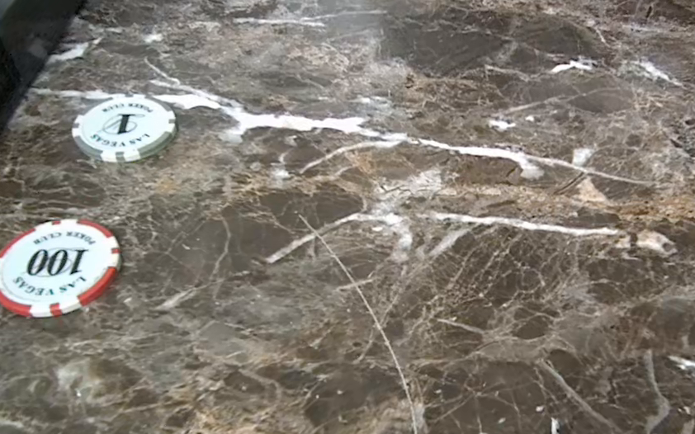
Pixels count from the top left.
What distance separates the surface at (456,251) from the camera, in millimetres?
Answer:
216
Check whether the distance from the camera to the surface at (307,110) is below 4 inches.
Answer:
nope
